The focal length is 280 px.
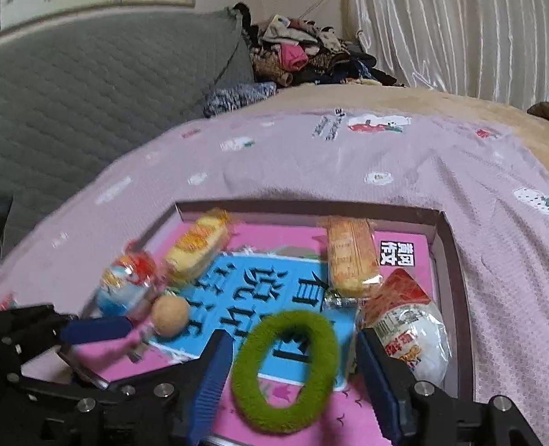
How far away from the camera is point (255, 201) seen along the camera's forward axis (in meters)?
0.303

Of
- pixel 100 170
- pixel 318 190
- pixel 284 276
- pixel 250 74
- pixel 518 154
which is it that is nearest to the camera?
pixel 284 276

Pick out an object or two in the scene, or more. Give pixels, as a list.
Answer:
- fuzzy green hair ring (285,370)

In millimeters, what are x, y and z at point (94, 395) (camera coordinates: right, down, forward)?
(-61, 53, 64)

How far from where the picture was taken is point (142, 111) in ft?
2.728

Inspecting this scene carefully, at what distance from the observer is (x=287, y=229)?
0.291 meters

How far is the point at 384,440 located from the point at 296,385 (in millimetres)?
66

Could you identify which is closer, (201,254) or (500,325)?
(500,325)

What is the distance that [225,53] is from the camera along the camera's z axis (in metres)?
1.235

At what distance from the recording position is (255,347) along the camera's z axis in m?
0.165

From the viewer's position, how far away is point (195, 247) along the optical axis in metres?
0.257

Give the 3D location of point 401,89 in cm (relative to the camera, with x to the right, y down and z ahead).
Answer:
(57.6, -65.8, 111.3)

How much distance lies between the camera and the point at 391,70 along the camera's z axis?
1.865 metres

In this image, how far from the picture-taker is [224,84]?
4.050 feet

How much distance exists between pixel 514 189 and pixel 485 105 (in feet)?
3.012

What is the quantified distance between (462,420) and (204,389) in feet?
0.269

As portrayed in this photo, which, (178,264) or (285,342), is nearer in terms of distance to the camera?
(285,342)

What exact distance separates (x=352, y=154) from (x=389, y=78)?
172.0 centimetres
